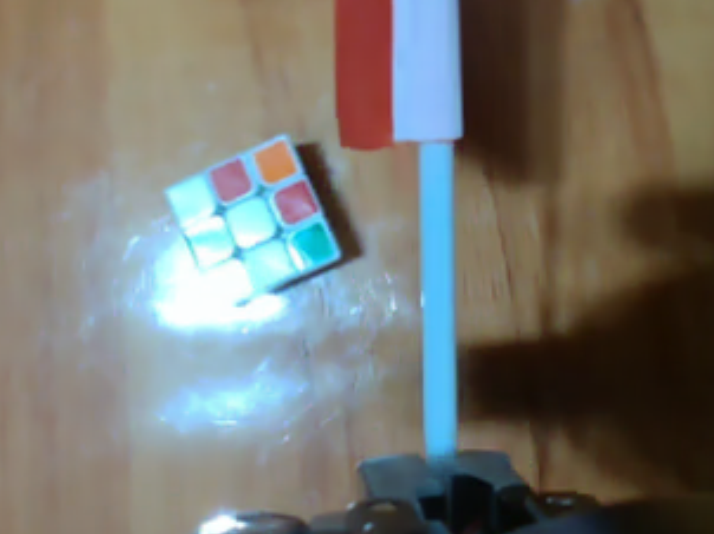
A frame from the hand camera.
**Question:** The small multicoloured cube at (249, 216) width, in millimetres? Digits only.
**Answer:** 54

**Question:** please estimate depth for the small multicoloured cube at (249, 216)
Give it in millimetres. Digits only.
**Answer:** 426

